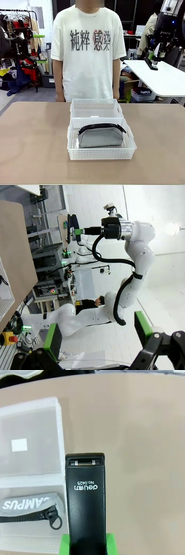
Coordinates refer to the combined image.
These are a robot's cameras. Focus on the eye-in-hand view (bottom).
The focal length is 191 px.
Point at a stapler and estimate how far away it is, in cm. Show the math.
Position in the image: (86, 519)
Endpoints: (68, 523), (105, 522)
Apparent size = √((105 − 68)² + (523 − 522)²) = 37 px
Physical size ≈ 2.4 cm
Distance = focal length × physical size / apparent size = 191 × 2.4 / 37 = 12.4 cm
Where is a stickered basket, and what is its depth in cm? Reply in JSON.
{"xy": [41, 435], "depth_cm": 51.6}
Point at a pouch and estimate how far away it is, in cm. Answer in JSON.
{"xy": [25, 507], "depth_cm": 53.6}
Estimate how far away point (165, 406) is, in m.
0.455
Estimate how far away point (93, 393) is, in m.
0.469
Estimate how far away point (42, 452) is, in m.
0.530
